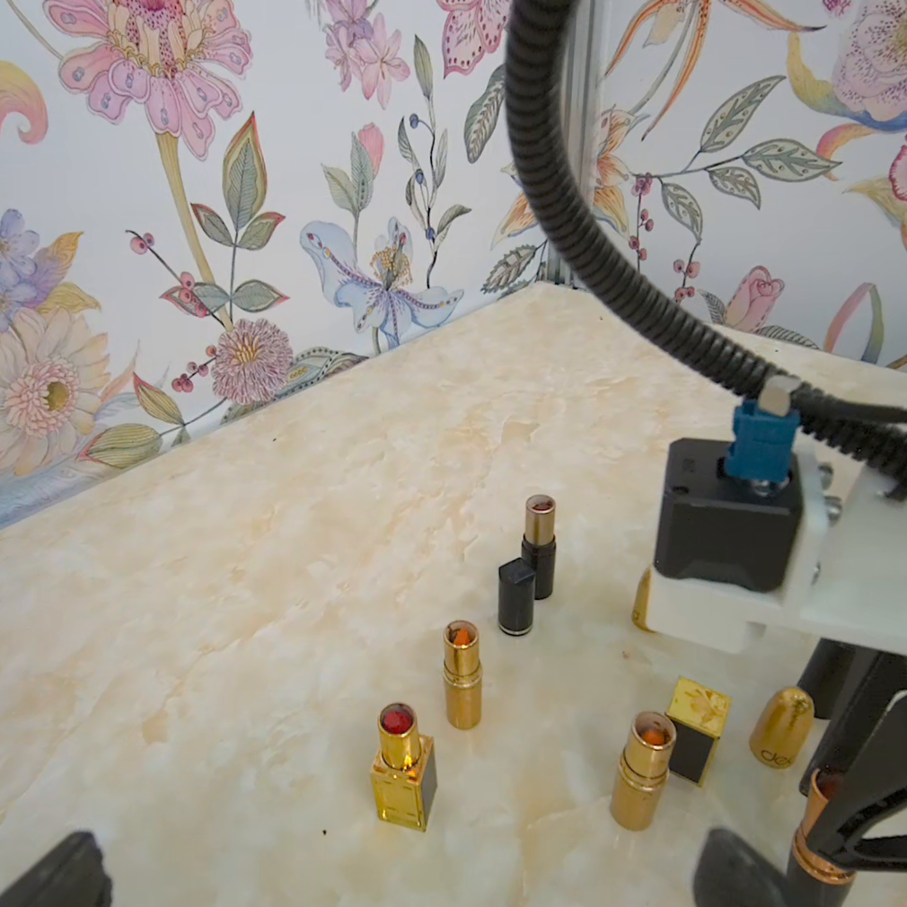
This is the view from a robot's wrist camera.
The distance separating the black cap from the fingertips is 0.259 m.
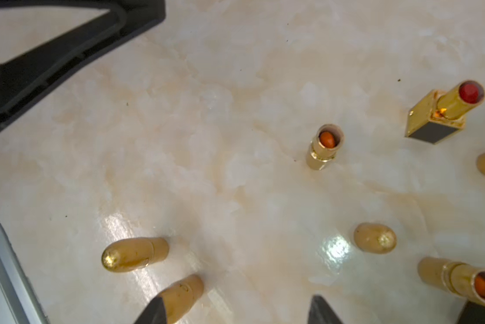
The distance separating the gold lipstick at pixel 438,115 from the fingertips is 0.183 m.
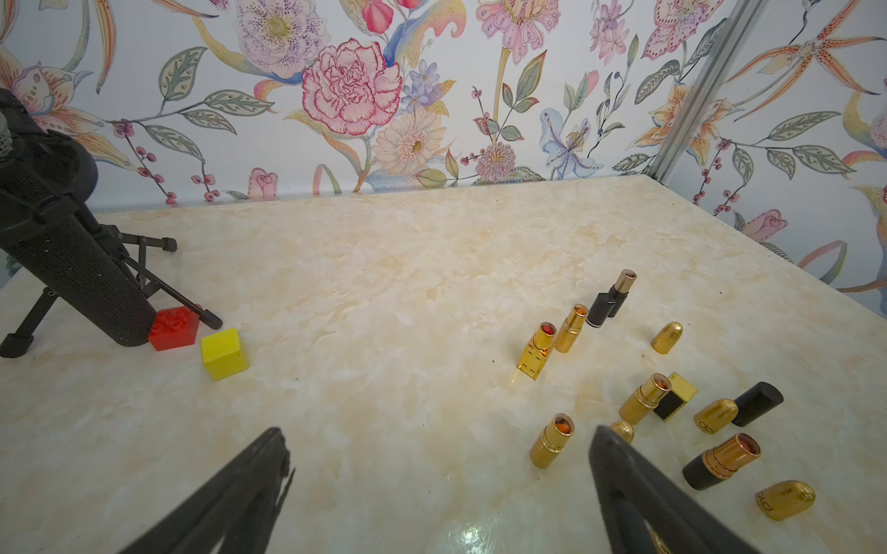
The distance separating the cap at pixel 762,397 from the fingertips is 0.369 m.
